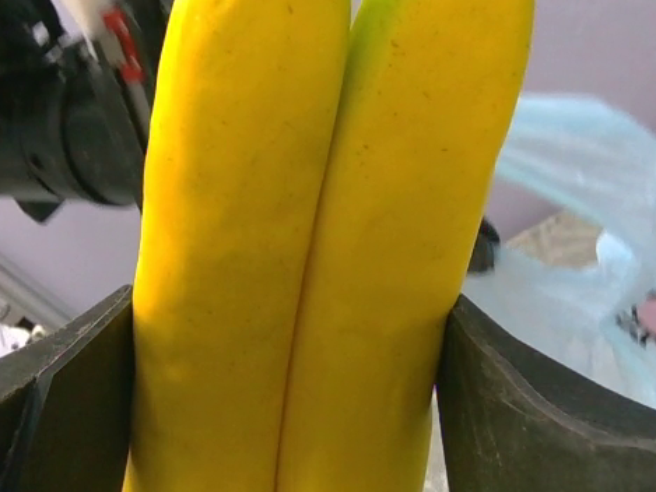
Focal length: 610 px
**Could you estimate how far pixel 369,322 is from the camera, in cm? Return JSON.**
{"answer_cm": 11.6}

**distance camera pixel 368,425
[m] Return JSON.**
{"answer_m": 0.118}

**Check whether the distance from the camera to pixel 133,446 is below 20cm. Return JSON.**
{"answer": true}

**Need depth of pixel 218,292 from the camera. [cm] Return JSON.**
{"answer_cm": 10.9}

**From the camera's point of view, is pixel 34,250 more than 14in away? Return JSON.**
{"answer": true}

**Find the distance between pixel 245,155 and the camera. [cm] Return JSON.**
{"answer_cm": 10.0}

